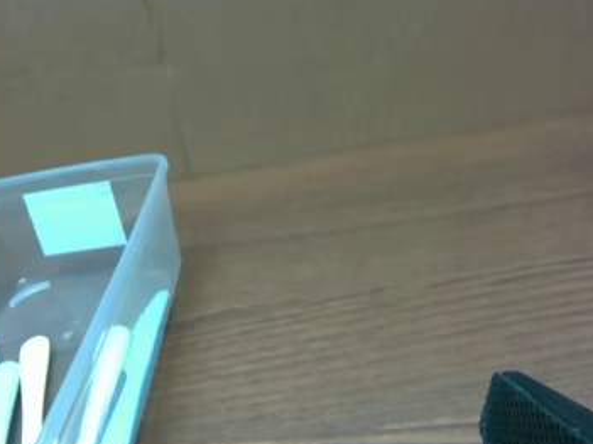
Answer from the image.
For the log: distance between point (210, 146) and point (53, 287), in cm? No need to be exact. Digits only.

24

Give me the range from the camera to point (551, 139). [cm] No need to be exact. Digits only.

58

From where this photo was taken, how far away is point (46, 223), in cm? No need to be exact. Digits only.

46

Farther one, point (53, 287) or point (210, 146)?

point (210, 146)

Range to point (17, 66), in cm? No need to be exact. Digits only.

55

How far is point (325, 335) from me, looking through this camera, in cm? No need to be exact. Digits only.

38

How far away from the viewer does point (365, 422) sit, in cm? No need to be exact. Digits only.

31

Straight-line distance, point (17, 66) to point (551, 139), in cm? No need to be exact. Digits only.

56

